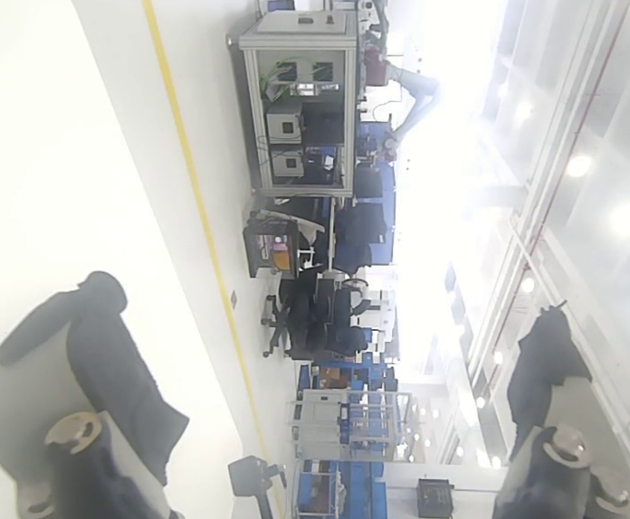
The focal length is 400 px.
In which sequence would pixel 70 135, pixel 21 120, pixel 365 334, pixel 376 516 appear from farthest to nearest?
pixel 376 516, pixel 365 334, pixel 70 135, pixel 21 120

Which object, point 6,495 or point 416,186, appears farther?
point 416,186

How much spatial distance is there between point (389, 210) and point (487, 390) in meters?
5.878

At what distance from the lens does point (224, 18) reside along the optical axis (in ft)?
10.037

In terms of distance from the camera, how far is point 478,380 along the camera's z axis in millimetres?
8108

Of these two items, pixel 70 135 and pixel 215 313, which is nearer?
pixel 70 135

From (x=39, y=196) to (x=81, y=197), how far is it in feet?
0.188

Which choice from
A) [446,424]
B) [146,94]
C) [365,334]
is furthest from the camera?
[446,424]

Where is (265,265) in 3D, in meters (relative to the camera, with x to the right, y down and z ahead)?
(-0.429, 0.087, 3.740)

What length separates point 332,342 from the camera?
15.865 ft

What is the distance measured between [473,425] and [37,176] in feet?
28.335

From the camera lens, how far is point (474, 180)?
7546mm

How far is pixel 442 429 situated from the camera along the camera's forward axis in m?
7.664

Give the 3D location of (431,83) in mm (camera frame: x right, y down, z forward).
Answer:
(1025, -1474, 3604)

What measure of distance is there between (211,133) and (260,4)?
6.132 feet

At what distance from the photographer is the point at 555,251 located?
6.893 metres

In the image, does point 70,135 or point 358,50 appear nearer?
point 70,135

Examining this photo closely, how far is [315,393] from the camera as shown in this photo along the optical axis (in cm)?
655.0

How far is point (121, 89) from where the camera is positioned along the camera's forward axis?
177.8 cm

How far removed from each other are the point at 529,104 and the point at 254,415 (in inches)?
278.15

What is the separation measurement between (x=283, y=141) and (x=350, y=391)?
4622 millimetres

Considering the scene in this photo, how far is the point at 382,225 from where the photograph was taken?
3953mm

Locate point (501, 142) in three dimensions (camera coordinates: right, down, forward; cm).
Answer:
(357.1, -213.6, 769.1)
